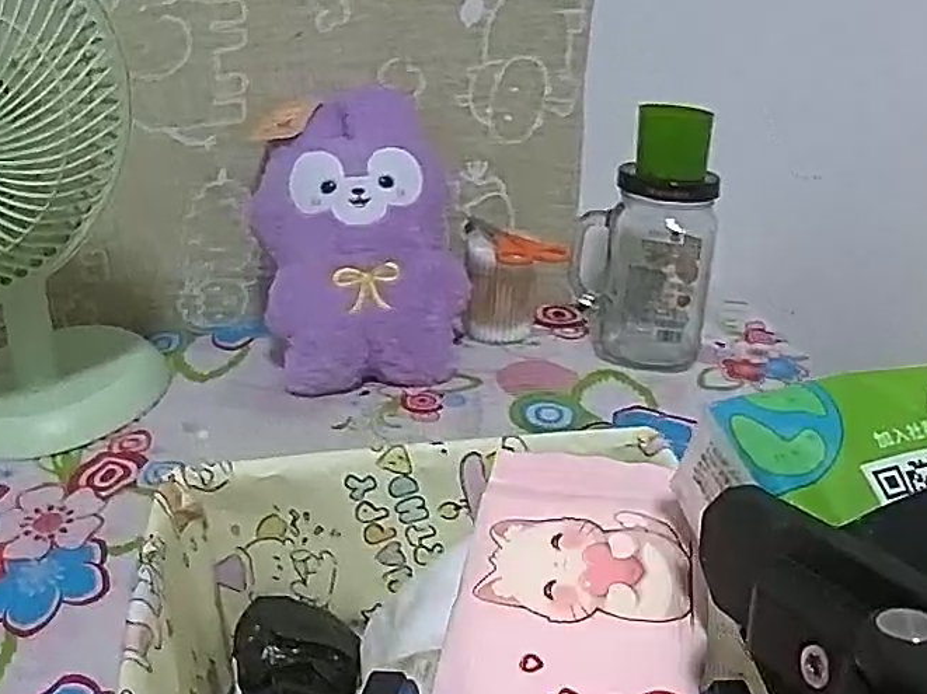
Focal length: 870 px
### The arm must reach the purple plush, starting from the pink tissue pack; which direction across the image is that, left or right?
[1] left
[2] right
1

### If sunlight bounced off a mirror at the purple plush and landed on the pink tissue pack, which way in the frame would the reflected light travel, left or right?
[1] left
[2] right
2

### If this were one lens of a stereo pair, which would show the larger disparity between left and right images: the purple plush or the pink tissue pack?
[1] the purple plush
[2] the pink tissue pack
2

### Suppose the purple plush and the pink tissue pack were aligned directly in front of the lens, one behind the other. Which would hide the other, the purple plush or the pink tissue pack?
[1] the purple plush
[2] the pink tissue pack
2

